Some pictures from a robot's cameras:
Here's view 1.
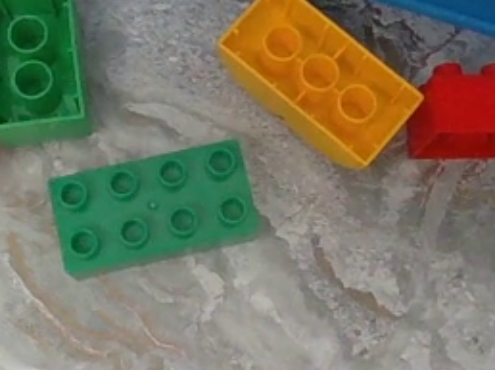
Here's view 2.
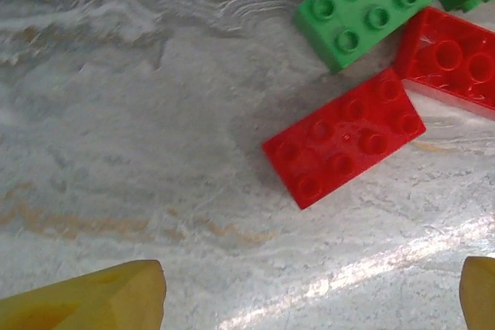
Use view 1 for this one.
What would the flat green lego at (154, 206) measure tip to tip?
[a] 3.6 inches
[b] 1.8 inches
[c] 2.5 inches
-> [c]
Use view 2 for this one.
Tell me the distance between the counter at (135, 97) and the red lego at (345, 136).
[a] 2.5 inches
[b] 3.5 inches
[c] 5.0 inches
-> [b]
